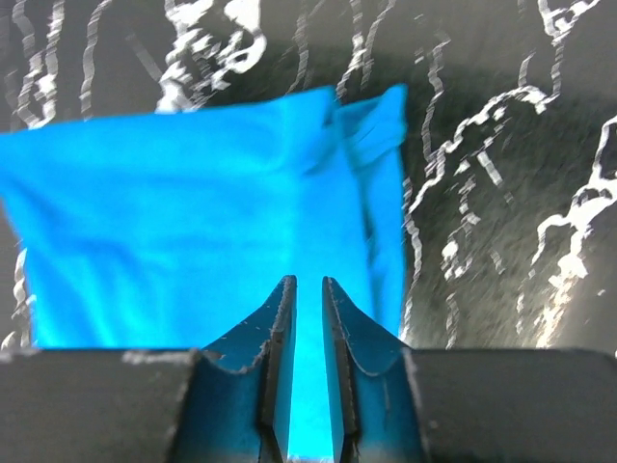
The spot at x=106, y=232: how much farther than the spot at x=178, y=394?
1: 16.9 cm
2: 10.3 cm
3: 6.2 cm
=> 1
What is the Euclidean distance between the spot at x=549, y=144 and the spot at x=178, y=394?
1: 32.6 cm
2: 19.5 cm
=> 2
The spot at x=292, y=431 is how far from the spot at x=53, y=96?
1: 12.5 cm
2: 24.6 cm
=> 2
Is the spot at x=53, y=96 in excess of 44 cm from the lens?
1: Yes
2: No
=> 2
